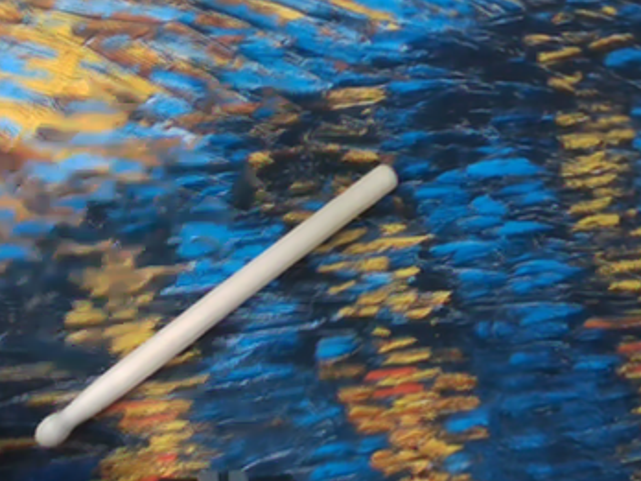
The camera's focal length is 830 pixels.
> From the camera's point of view, which is nearer: point x=295, y=469 or point x=599, y=2?
point x=295, y=469
> Q: distance between point x=295, y=469 and point x=522, y=419?
0.122m
> How far off is point x=536, y=393 from point x=505, y=194?
0.107m
> Camera distance of point x=505, y=194?
0.464m
> Give the depth of point x=231, y=113 relative to the camera.
0.443m
> Could you check if point x=400, y=117 is closer to the camera than 0.3m?
no
